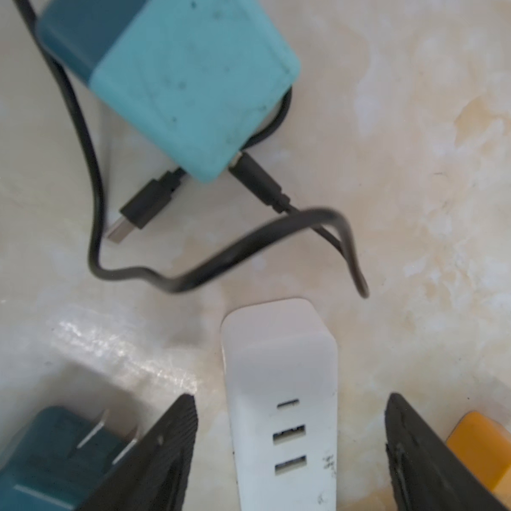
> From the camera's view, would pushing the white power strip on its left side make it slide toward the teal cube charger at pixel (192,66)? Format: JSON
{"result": "no"}
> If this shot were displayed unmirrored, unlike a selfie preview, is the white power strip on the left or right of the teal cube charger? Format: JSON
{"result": "right"}
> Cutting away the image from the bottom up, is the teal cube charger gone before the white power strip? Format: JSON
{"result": "no"}
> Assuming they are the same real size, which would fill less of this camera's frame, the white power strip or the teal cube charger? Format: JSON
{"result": "the white power strip"}
